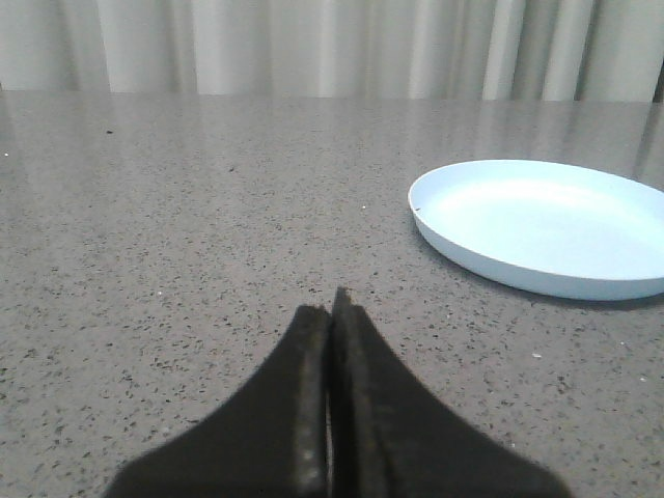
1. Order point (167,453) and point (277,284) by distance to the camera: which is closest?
Point (167,453)
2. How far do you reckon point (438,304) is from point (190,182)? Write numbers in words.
Twenty-five centimetres
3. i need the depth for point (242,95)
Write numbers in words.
Seventy-four centimetres
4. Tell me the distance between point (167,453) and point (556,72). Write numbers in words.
Seventy-nine centimetres
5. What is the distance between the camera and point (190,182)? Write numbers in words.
Forty-two centimetres
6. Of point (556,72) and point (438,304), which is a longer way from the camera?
Point (556,72)
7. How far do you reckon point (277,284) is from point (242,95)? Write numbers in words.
Fifty-two centimetres
